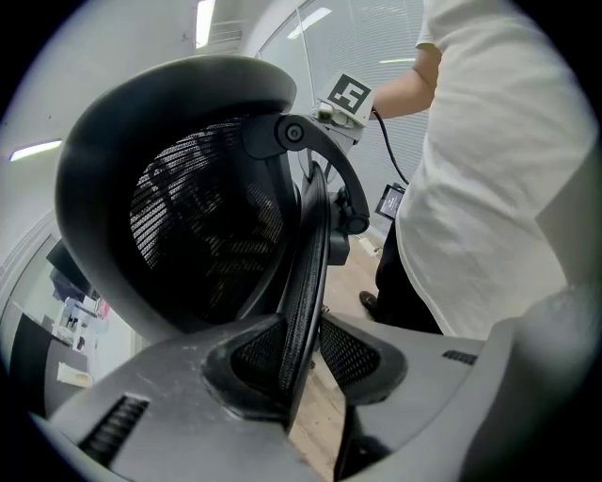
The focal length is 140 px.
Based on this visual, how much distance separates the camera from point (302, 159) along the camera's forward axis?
0.812ft

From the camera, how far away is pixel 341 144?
9.06 inches

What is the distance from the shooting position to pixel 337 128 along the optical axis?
210 millimetres

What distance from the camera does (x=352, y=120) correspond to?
0.19 m

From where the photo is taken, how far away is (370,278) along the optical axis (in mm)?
1302

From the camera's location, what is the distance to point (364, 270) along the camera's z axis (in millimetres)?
1373

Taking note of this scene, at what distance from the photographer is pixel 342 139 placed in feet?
0.73
